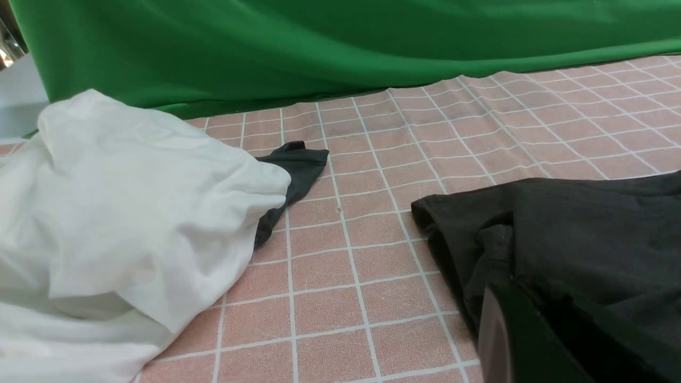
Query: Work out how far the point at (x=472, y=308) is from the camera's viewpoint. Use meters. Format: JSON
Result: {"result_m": 0.307}
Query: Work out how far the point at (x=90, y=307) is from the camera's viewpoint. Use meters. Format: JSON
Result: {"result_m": 0.300}
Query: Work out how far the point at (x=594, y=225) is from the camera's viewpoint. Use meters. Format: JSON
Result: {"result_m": 0.320}
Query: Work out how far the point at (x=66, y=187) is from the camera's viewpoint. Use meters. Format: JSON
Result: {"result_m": 0.294}
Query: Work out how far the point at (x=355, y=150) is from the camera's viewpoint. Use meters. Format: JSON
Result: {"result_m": 0.514}
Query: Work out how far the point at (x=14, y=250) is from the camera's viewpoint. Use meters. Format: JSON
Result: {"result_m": 0.283}
